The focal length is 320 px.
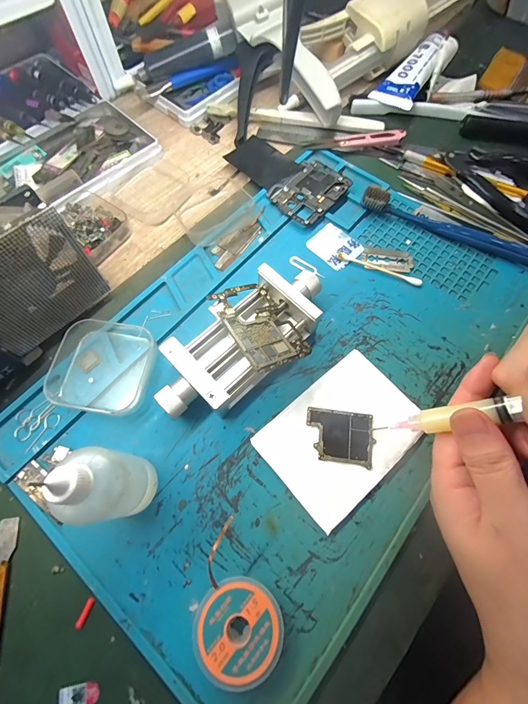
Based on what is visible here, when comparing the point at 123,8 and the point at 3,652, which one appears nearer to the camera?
the point at 3,652

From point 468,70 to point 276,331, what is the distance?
436 mm

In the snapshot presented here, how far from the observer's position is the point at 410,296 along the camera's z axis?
0.842 feet

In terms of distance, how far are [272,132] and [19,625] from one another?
44.2cm

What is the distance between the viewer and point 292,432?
0.21m

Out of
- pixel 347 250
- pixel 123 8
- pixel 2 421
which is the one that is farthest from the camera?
pixel 123 8

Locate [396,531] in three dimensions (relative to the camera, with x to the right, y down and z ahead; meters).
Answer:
(0.080, 0.108, 0.194)

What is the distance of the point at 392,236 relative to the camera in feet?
0.92

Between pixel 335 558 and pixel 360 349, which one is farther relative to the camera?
pixel 360 349

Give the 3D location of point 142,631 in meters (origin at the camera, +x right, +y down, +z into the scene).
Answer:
(-0.066, 0.152, 0.175)

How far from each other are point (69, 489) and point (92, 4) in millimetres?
408

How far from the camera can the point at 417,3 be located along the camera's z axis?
0.32 metres

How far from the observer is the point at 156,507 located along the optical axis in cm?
19.8

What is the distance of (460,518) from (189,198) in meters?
0.32

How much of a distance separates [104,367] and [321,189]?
0.778ft

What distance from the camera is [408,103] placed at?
0.32m

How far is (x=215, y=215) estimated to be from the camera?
0.29 m

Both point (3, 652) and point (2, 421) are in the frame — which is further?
point (2, 421)

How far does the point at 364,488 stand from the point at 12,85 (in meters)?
0.51

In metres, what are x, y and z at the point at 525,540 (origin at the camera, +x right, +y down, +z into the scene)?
(0.113, 0.082, 0.139)

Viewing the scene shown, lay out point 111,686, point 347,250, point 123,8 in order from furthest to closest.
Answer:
point 123,8, point 347,250, point 111,686

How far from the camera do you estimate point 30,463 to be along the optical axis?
0.20m

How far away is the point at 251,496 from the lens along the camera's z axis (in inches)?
7.94
